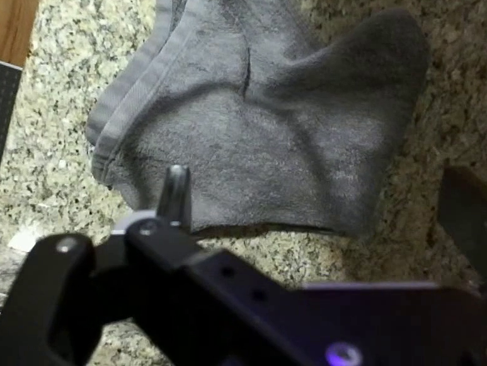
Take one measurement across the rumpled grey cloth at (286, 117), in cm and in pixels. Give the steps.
True size ≈ 30.8 cm
Opposite edges: (136, 51), (389, 162)
Apparent size = sqrt((389 - 136)^2 + (162 - 51)^2) = 276 px
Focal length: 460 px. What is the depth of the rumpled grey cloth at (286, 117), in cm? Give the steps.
Distance = focal length * true size / apparent size = 460 * 30.8 / 276 = 51.3 cm
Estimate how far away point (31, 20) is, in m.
1.325
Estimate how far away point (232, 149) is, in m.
0.521
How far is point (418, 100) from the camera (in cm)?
51.9
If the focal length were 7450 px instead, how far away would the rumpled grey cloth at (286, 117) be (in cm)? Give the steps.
Distance = focal length * true size / apparent size = 7450 * 30.8 / 276 = 831.4 cm
